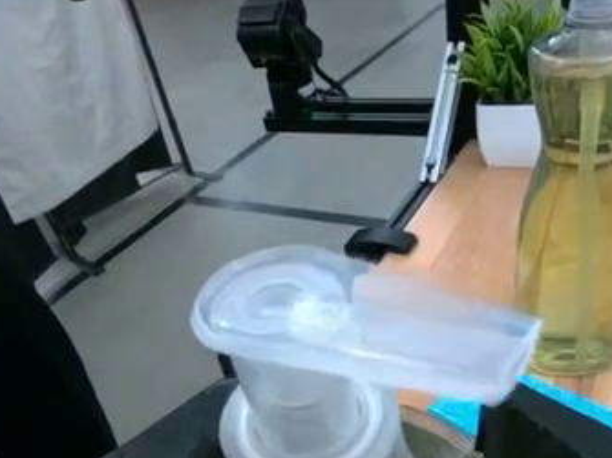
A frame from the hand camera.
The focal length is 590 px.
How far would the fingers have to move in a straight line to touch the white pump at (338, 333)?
23 mm
